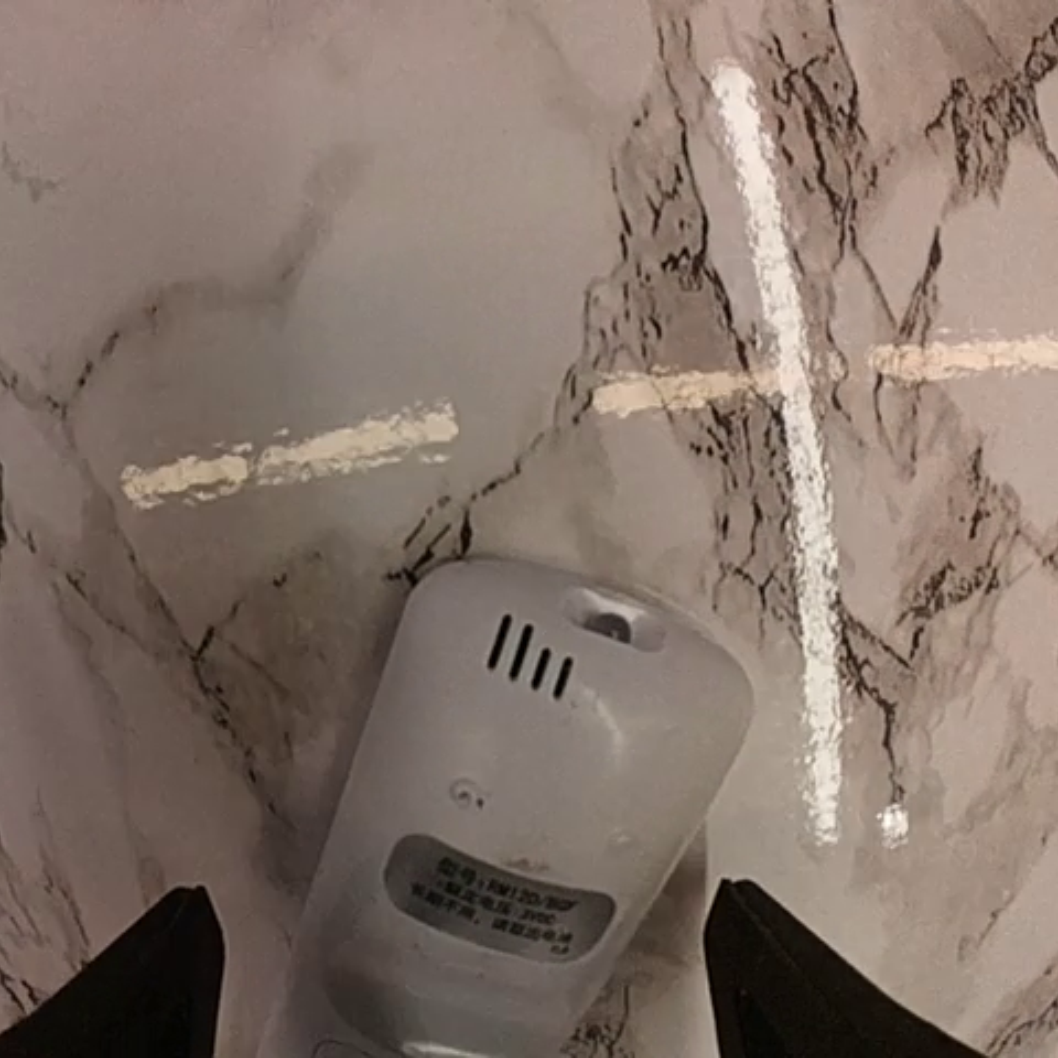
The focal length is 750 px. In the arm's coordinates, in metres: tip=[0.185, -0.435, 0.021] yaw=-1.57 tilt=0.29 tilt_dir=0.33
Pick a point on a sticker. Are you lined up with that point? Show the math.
Sticker: pixel (477, 902)
Spot straight below the gripper: (462, 931)
Error right in the image ≈ 0.003 m
Error up in the image ≈ 0.013 m
Image right, in the arm's axes = (cos(yaw), sin(yaw)) = (cos(-1.57), sin(-1.57)) = (0.001, -1.000)
Image up, in the arm's axes = (-sin(yaw), cos(yaw)) = (1.000, 0.001)
Move = error right * image right + error up * image up = 0.003 * (0.001, -1.000) + 0.013 * (1.000, 0.001) = (0.013, -0.003) m
Target = tip + move = (0.185, -0.435) + (0.013, -0.003) = (0.198, -0.438) m
Length of the move = sqrt(0.013^2 + (-0.003)^2) = 0.013 m
Lined up (within 0.02 m)? 0.013 < 0.02, so yes
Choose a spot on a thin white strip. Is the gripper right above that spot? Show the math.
Thin white strip: pixel (816, 549)
Spot straight below the gripper: (462, 931)
Error right in the image ≈ 0.047 m
Error up in the image ≈ 0.051 m
Image right, in the arm's axes = (cos(yaw), sin(yaw)) = (cos(-1.57), sin(-1.57)) = (0.001, -1.000)
Image up, in the arm's axes = (-sin(yaw), cos(yaw)) = (1.000, 0.001)
Move = error right * image right + error up * image up = 0.047 * (0.001, -1.000) + 0.051 * (1.000, 0.001) = (0.051, -0.047) m
Target = tip + move = (0.185, -0.435) + (0.051, -0.047) = (0.236, -0.482) m
Length of the move = sqrt(0.051^2 + (-0.047)^2) = 0.069 m
Lined up (within 0.02 m)? 0.069 >= 0.02, so no
